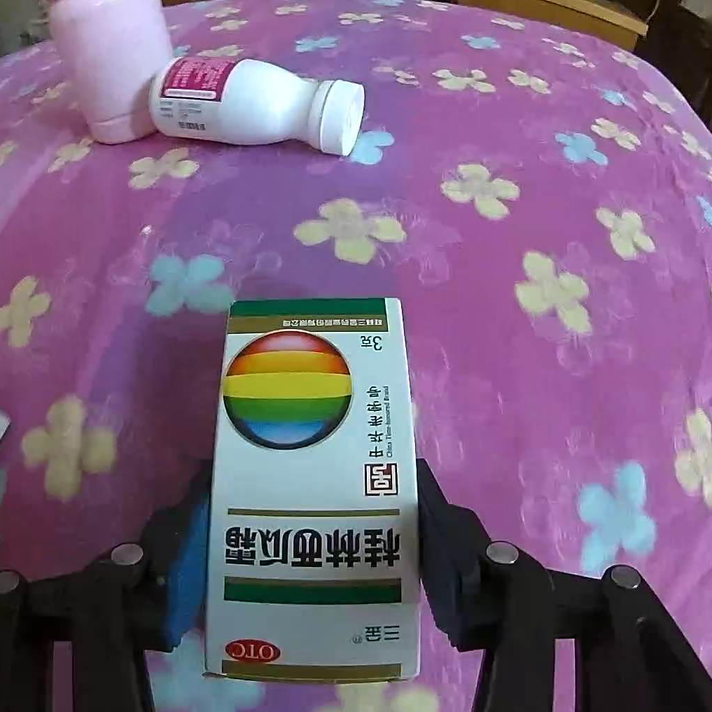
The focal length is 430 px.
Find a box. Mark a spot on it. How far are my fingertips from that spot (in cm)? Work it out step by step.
Where the fingertips would meet: at (308, 481), depth ~ 12.9 cm
Box: at (314, 486), depth ~ 9.9 cm
Ahead = object depth - fingertip depth = 9.9 - 12.9 = -3.0 cm
Right of the fingertips ~ 0.1 cm
Down from the fingertips ~ -0.8 cm
Distance = sqrt(ahead**2 + right**2 + down**2) = sqrt((-3.0)**2 + 0.1**2 + (-0.8)**2) = 3.1 cm
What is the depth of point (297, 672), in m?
0.079
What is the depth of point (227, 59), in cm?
18.0
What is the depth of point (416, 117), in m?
0.220
